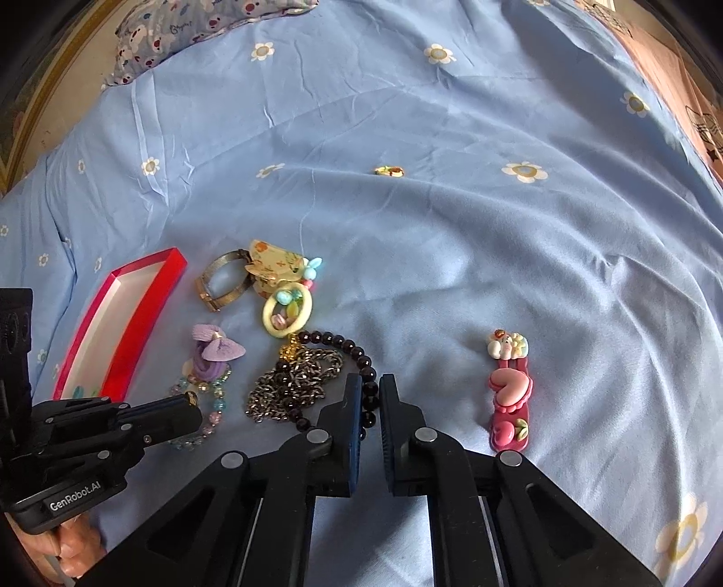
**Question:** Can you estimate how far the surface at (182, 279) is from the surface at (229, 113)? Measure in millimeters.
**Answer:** The vector from the surface at (229, 113) to the surface at (182, 279) has a length of 359 millimeters.

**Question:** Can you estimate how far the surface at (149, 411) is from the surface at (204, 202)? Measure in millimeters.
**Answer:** The vector from the surface at (204, 202) to the surface at (149, 411) has a length of 382 millimeters.

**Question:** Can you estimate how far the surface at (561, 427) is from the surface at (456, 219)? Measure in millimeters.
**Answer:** The vector from the surface at (456, 219) to the surface at (561, 427) has a length of 144 millimeters.

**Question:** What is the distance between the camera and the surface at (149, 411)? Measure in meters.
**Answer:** The distance from the camera to the surface at (149, 411) is 0.108 meters.

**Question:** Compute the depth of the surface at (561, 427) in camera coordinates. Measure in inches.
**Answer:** Along the camera's viewing axis, the surface at (561, 427) is 3.5 inches out.

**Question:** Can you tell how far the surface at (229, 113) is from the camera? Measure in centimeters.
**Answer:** In camera coordinates, the surface at (229, 113) has a depth of 37.9 centimeters.

